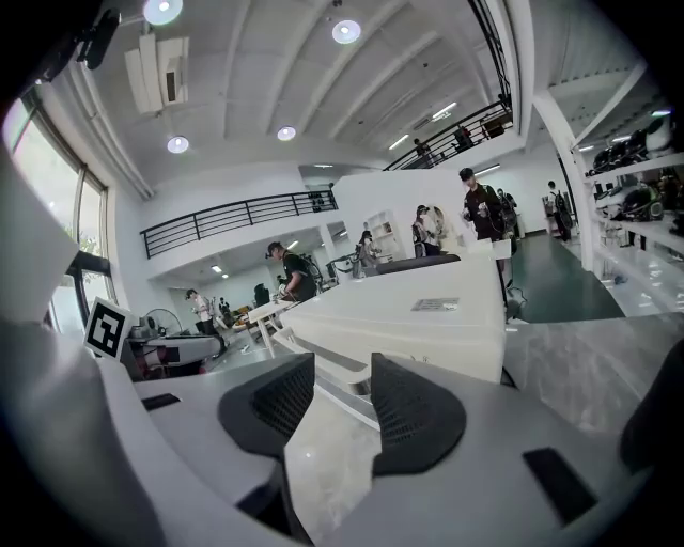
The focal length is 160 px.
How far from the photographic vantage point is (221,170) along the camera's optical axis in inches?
139.63

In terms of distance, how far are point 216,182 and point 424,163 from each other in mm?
6155

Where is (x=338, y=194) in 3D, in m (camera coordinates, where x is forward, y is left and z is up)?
(5.164, 0.187, 2.743)

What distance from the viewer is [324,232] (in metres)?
5.110

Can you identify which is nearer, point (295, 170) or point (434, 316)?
point (434, 316)

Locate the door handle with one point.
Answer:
(332, 373)

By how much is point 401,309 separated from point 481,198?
7.572 ft

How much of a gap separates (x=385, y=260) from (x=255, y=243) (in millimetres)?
3507

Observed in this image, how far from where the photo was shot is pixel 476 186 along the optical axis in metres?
1.534

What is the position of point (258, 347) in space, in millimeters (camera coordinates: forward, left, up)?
(2818, 1693, -1436)

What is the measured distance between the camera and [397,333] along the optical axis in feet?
0.477

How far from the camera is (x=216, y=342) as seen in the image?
169 mm

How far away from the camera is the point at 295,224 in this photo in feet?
15.155

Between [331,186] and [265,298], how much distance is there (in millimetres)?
4796

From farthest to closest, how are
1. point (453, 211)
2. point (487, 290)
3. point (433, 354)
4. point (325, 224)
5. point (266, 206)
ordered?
point (325, 224), point (266, 206), point (453, 211), point (487, 290), point (433, 354)

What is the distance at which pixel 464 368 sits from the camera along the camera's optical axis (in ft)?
0.314

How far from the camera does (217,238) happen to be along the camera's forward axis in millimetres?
3454

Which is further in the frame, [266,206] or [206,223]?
[266,206]
